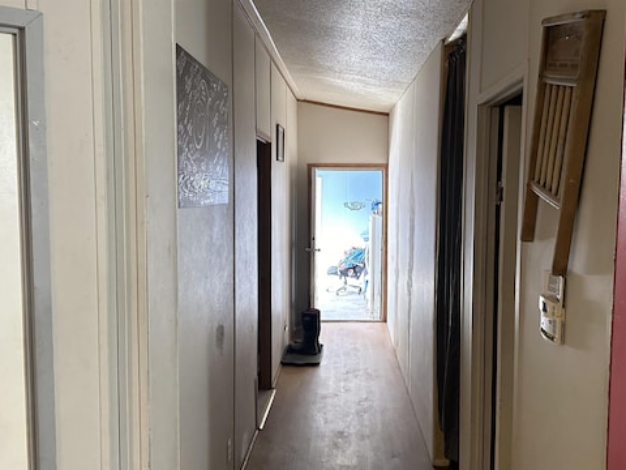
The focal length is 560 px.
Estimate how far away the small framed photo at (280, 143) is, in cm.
484.4
